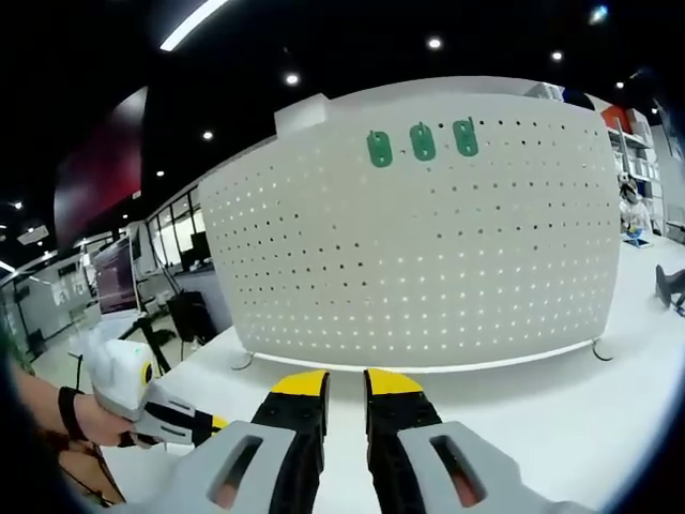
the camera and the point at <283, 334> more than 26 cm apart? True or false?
true
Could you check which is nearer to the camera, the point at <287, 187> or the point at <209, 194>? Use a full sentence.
Comparing how far the point at <287, 187> and the point at <209, 194> are from the camera, the nearer is the point at <287, 187>.
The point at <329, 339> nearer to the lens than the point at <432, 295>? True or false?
false
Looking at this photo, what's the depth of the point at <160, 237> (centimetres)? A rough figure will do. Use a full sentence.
The point at <160, 237> appears at a camera distance of 465 cm.
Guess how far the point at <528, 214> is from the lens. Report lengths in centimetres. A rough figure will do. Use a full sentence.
In this image, the depth of the point at <528, 214> is roughly 20 cm.
